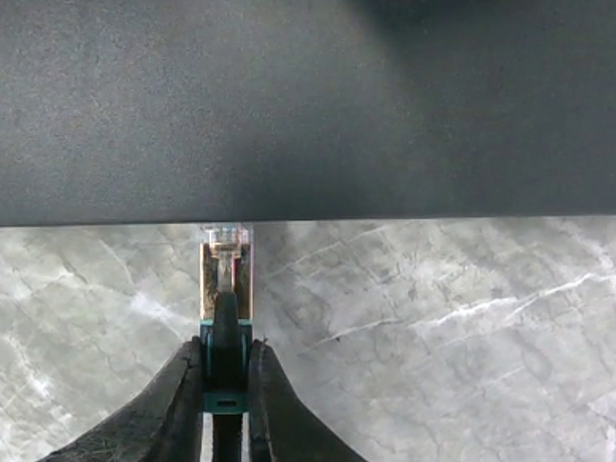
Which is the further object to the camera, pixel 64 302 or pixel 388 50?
pixel 64 302

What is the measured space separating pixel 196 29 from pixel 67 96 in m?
0.028

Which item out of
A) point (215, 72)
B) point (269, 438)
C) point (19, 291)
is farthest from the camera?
point (19, 291)

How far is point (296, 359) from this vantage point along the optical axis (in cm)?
16.7

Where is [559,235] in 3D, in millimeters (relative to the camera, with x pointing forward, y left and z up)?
(162, -62, -2)

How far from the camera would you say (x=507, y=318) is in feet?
0.548

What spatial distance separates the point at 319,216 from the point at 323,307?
4.0cm

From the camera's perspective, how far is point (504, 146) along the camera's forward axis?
130mm

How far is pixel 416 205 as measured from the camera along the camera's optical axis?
132 mm

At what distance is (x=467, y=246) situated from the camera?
0.530 feet

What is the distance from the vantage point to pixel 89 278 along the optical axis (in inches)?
6.23

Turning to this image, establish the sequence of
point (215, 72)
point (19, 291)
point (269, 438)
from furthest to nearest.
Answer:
point (19, 291), point (215, 72), point (269, 438)

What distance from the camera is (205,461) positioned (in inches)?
6.72

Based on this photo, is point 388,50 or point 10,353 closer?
point 388,50

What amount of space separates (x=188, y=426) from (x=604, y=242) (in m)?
0.116

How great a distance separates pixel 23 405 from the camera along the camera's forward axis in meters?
0.166

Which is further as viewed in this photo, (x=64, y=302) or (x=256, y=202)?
(x=64, y=302)

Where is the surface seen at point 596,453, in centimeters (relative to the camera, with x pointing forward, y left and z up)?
(17.9, -8.1, -6.3)

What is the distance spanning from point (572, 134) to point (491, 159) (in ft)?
0.053

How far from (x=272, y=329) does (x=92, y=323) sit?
0.048 meters

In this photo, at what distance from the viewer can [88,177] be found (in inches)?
4.92

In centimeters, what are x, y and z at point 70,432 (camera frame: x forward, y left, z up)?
(16.9, 6.8, -5.8)

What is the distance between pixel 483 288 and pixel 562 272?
0.79 inches
